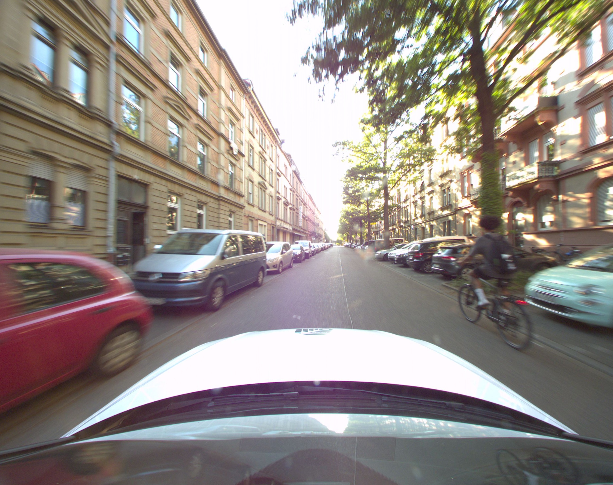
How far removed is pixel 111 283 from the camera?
2.79m

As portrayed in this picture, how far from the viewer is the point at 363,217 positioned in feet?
133

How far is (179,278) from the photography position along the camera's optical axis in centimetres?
477

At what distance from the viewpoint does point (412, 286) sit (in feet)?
26.7

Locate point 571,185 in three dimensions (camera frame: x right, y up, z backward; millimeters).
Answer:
(12921, 2719, -11347)

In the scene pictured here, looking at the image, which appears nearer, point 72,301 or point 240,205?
point 72,301

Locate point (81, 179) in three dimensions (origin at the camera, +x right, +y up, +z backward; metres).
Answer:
(-7.54, 2.01, -7.53)

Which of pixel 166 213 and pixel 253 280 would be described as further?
pixel 166 213

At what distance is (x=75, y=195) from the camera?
25.9 ft

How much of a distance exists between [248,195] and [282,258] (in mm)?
11496

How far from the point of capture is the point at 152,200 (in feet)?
33.8

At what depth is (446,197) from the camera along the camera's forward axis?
2511cm

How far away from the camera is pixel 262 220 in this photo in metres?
25.0

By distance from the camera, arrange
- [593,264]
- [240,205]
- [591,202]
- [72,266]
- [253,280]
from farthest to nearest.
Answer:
[240,205], [591,202], [253,280], [593,264], [72,266]

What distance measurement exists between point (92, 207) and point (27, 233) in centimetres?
199

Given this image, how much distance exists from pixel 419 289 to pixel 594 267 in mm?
3907

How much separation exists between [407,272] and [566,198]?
880cm

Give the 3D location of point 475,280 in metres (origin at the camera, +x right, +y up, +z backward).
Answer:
(2.84, -0.67, -3.96)

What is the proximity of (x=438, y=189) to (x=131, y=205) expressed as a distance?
2850 cm

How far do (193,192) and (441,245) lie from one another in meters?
13.1

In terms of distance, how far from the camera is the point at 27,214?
19.8 ft

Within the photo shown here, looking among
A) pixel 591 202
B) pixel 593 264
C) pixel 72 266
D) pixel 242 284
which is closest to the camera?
pixel 72 266

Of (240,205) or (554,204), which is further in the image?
(240,205)
